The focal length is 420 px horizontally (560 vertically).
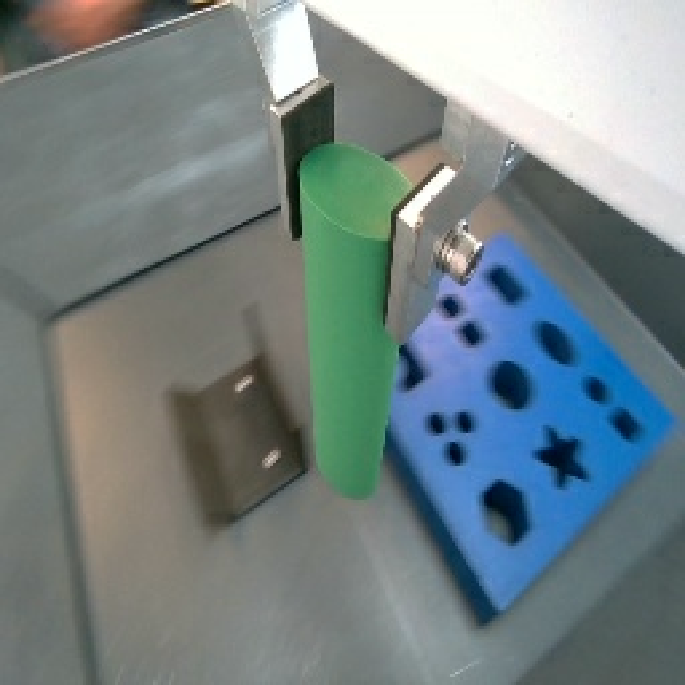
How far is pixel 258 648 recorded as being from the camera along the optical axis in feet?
1.172

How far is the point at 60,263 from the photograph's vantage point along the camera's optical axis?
518 millimetres

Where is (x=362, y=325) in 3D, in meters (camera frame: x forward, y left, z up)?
(0.143, -0.009, 0.004)

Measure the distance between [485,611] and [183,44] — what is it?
23.00 inches

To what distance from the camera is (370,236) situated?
0.391 ft

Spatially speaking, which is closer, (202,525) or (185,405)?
(202,525)

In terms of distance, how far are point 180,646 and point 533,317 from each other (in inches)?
16.43

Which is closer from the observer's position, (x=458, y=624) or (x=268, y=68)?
(x=268, y=68)

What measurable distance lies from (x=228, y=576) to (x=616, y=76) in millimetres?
402

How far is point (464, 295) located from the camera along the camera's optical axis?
45.7 centimetres

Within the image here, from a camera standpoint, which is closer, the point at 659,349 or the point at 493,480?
the point at 493,480

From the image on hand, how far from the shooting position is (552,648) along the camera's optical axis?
350mm

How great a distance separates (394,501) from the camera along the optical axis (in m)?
0.410

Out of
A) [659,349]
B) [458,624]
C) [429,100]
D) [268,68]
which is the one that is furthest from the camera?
[429,100]

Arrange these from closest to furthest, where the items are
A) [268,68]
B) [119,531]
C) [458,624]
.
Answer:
[268,68]
[458,624]
[119,531]

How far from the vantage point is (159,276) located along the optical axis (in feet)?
1.795

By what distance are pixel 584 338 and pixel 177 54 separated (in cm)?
54.4

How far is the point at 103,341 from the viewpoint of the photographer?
50.4 cm

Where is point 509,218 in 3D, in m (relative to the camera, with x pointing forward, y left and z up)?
(0.577, -0.243, 0.130)

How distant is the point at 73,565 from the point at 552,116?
18.31 inches

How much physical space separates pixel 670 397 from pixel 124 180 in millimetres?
673

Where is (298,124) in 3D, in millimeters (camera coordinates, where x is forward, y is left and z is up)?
(130, 11, 51)

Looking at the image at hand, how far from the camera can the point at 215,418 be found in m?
0.447
